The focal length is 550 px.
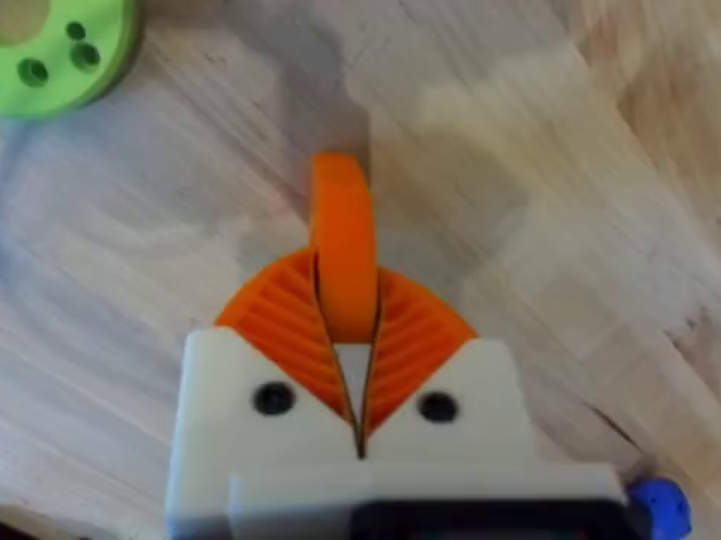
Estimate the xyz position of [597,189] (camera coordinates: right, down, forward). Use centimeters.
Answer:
(11.8, -4.0, 27.6)

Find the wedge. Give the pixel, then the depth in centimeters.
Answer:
(343,246), 18.4 centimeters

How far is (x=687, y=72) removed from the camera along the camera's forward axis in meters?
0.257

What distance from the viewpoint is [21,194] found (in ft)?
0.747

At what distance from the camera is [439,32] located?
230 millimetres

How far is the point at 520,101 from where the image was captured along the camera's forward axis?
24.9 cm

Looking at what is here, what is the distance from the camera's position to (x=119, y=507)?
1.013ft

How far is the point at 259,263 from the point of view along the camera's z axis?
0.260 m

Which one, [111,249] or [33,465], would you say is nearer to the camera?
[111,249]

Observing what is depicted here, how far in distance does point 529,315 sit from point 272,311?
179mm

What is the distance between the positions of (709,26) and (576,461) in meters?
0.259

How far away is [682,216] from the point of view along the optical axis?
292mm

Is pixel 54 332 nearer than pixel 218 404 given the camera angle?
No

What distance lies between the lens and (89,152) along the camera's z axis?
225 millimetres

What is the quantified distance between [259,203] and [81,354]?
116mm

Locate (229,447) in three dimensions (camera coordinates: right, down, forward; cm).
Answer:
(-3.0, 4.0, 12.5)

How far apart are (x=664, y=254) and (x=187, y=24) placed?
0.866 ft

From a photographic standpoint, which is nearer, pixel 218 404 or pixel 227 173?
pixel 218 404

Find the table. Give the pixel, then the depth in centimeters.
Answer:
(615,179), 27.5 centimeters
